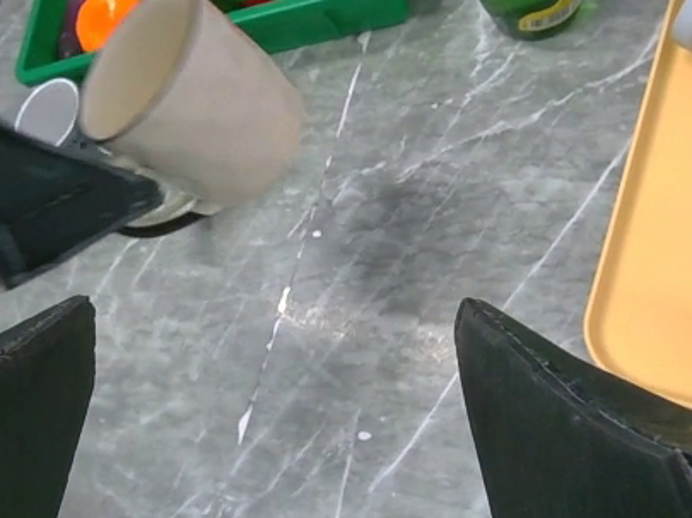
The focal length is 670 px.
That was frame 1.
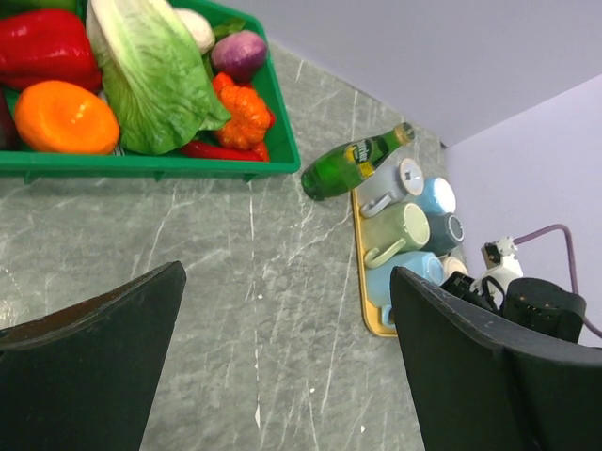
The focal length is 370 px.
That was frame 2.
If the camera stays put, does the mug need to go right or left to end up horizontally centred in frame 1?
right

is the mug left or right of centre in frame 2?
right

